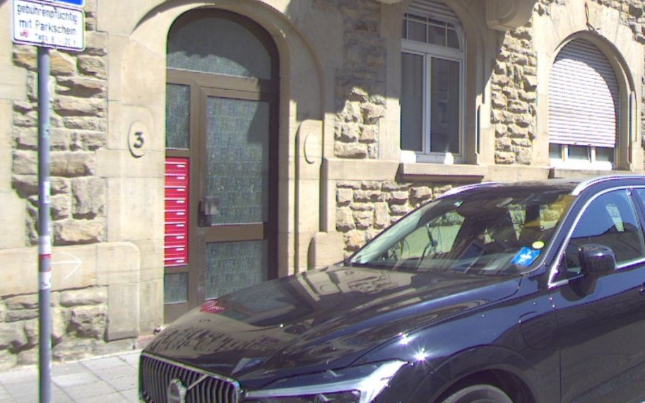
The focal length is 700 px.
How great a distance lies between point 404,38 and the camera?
8.51 m

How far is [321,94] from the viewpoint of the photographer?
7.61 m

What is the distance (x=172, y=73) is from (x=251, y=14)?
1.06 m

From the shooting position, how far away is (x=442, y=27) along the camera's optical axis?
942 cm

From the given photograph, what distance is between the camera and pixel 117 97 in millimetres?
6394

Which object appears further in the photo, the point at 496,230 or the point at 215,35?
the point at 215,35

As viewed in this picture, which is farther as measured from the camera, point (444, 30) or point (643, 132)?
point (643, 132)

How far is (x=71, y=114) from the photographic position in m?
6.19

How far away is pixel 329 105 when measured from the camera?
7.63 metres

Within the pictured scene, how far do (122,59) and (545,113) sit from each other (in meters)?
5.90

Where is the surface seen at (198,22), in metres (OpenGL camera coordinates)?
(-1.18, 1.68, -7.04)

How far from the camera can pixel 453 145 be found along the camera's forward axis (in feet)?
30.6

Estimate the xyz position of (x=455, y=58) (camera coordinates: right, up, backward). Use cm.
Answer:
(180, 186, -931)

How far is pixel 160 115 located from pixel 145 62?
0.47m

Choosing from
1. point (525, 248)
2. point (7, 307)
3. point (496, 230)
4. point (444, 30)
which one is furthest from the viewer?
point (444, 30)

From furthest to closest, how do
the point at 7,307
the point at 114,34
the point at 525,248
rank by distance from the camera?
the point at 114,34
the point at 7,307
the point at 525,248

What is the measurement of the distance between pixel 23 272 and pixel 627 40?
9.42 metres

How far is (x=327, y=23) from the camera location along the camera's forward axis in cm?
756

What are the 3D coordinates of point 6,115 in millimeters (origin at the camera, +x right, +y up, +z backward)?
(-2418, 651, -5907)

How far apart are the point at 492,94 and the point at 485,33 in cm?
78

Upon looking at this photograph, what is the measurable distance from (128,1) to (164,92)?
2.64 feet

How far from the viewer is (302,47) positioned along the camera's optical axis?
7459 millimetres

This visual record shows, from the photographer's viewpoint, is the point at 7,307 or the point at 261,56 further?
the point at 261,56
